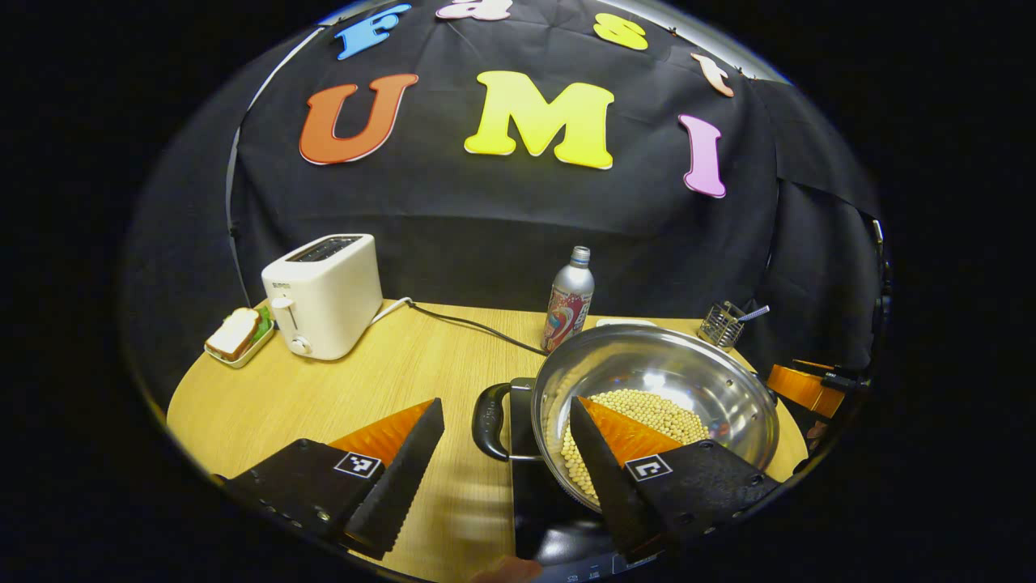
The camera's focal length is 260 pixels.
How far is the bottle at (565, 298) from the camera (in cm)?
37.0
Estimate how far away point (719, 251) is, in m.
0.631
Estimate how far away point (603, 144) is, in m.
0.493
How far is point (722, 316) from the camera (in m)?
0.412
